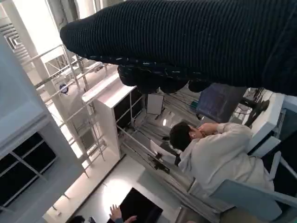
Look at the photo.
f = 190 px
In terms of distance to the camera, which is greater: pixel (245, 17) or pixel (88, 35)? pixel (88, 35)
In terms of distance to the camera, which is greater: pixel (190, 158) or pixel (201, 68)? pixel (190, 158)
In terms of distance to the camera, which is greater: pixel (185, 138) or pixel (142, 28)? pixel (185, 138)
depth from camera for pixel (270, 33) ~5.2 centimeters
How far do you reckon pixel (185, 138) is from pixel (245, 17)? ~130.7 centimeters
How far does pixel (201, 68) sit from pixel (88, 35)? ~5.0 centimeters
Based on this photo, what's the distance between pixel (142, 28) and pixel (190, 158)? ~123.7 centimeters
